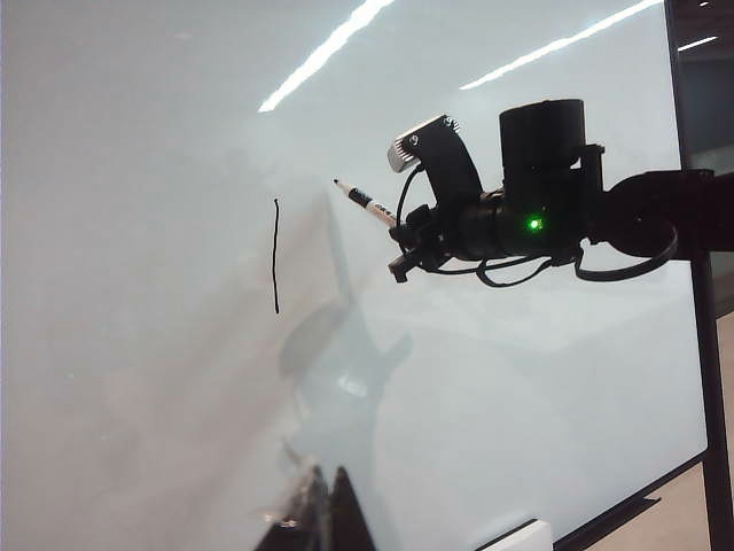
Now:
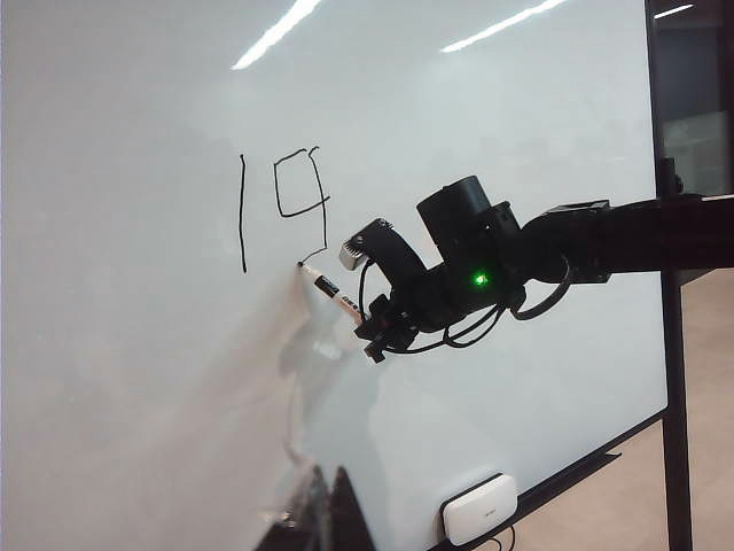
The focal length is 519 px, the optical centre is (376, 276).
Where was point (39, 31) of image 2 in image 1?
[83, 84]
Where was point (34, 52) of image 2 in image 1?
[79, 104]
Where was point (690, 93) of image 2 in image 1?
[717, 124]
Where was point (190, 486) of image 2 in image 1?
[218, 528]
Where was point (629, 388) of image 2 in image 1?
[667, 429]
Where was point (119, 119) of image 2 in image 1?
[157, 166]
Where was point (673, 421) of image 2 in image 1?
[715, 464]
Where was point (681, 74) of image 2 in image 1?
[707, 105]
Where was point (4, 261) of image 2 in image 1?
[44, 303]
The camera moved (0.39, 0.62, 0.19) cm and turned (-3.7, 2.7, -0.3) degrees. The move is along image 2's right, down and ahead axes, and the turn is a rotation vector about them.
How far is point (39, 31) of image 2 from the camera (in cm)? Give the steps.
Match in image 1: (83, 84)
Lens distortion: small
Without the rotation = (83, 84) rotated by (3.7, -2.7, 0.3) degrees = (42, 37)
Parallax in y = 37 - 31 = 6 px, too small to triangulate
Depth by eye: about 46.2 cm
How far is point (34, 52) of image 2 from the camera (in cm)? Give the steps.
Match in image 1: (79, 104)
Lens distortion: small
Without the rotation = (79, 104) rotated by (3.7, -2.7, 0.3) degrees = (39, 58)
Parallax in y = 58 - 52 = 6 px, too small to triangulate
Depth by eye: about 46.2 cm
